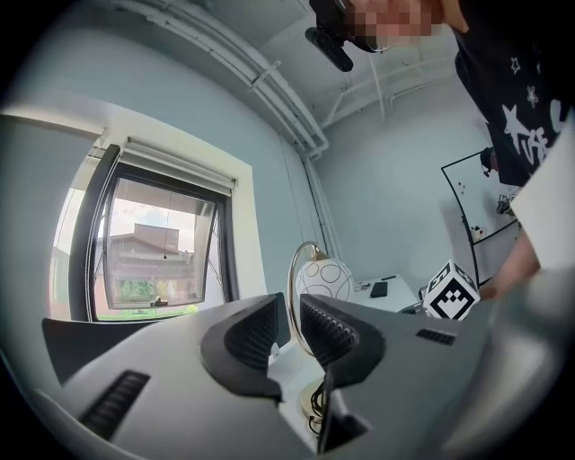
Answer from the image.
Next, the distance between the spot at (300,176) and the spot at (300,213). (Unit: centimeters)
I'd say 63.2 centimeters.
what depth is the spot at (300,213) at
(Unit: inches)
Close to 48.8 inches.
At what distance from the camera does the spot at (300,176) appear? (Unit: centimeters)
Close to 161.2 centimeters.
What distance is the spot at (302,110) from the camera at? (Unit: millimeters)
Maybe 1290 millimeters.
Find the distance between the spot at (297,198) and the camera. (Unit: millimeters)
Close to 1311 millimeters.
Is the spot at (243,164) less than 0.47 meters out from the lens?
nope
